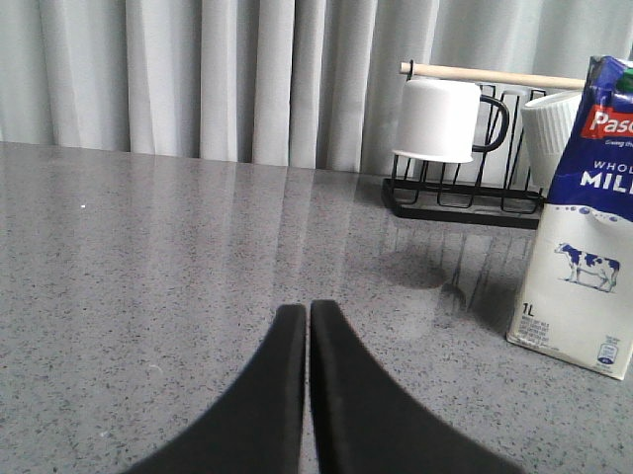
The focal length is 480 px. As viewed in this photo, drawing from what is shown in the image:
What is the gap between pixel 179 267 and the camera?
41.9cm

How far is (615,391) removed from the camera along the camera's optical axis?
0.32 metres

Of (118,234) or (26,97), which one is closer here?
(118,234)

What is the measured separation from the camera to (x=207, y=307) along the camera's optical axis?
363 mm

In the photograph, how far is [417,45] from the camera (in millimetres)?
718

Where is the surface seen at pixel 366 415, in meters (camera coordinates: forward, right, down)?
(0.070, 0.007, 0.029)

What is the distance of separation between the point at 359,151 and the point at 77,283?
509 mm

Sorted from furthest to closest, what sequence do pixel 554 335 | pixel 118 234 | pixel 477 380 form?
pixel 118 234 > pixel 554 335 > pixel 477 380

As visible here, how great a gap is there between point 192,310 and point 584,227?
0.28 metres

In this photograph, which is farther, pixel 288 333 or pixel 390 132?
pixel 390 132

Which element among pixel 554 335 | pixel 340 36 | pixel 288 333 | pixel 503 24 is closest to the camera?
pixel 288 333

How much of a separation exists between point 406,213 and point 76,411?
1.400 feet

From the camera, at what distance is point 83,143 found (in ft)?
2.49

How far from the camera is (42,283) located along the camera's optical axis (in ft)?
1.23

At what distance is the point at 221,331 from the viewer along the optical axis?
33.7 cm

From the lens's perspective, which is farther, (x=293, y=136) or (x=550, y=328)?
(x=293, y=136)

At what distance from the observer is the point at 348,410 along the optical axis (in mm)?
72

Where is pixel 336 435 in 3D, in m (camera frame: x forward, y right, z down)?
(0.067, 0.003, 0.031)

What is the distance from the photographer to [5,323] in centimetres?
32.5

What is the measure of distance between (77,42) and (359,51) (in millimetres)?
412

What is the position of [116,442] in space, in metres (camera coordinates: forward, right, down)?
(0.244, -0.100, 0.114)

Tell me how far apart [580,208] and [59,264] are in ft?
1.30

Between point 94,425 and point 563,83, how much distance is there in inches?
24.09
